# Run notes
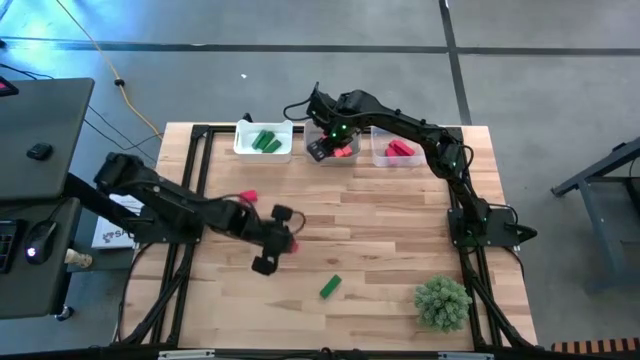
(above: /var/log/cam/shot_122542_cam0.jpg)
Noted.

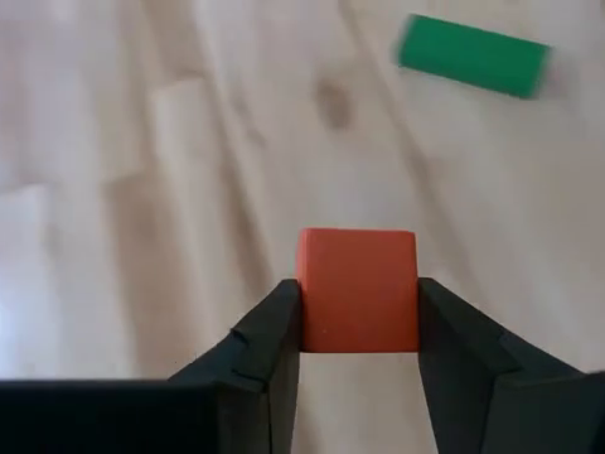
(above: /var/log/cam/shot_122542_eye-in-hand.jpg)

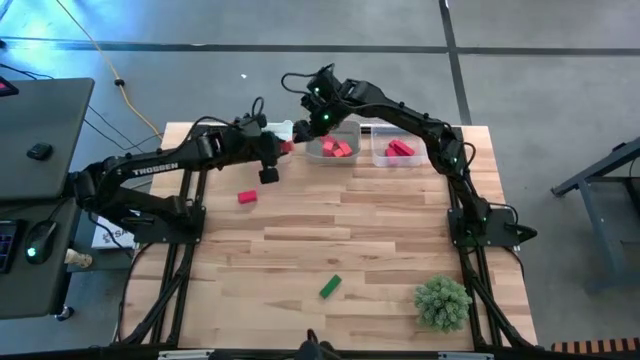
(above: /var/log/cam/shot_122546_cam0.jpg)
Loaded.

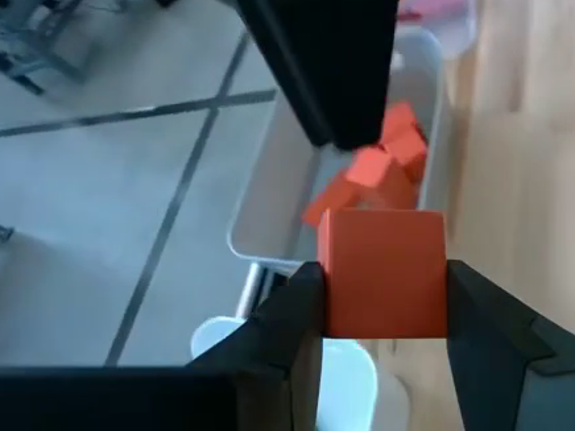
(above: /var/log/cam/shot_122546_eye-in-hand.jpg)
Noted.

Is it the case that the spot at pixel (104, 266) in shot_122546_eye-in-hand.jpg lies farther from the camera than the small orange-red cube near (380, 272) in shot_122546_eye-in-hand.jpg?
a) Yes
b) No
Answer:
a
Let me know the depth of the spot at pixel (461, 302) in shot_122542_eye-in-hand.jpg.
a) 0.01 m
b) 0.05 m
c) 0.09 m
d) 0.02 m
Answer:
c
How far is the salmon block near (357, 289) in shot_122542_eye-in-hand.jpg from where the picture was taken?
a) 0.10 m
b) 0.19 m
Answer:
a
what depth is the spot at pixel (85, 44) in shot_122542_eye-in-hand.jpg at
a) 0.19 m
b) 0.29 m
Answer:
b
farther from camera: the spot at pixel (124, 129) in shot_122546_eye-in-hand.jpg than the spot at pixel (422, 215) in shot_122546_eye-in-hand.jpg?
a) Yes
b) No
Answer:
a
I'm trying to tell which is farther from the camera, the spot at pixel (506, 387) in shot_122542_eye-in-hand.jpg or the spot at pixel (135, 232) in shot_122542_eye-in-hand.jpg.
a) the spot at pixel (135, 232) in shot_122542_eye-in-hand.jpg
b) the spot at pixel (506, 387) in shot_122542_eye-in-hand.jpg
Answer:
a
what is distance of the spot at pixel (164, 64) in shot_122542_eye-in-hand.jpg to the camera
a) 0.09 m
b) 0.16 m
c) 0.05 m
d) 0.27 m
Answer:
d
